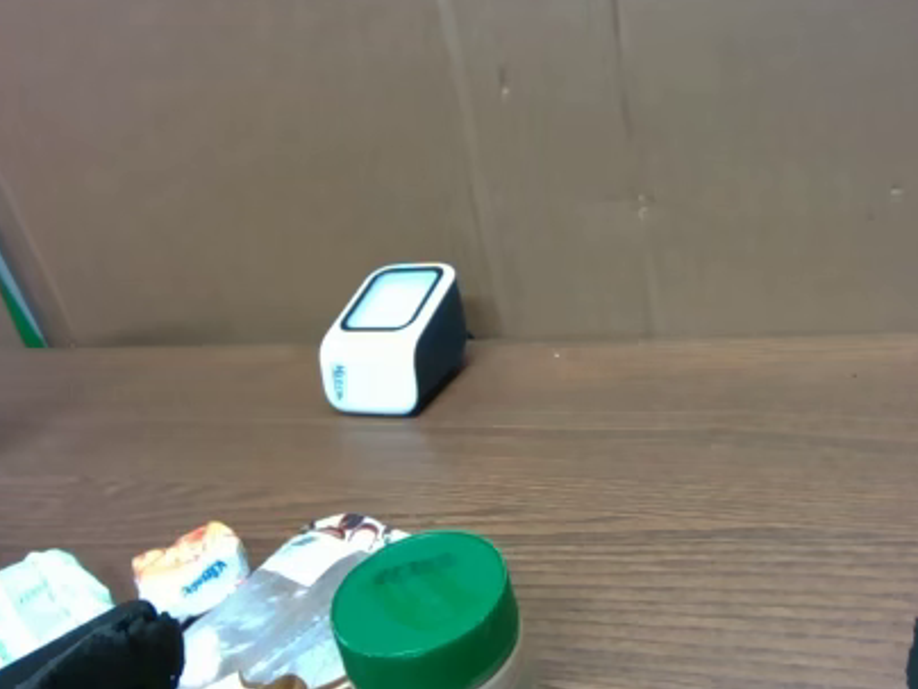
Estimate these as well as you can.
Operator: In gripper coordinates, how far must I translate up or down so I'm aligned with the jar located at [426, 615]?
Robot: Down 11.1 cm.
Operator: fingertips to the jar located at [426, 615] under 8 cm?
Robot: No.
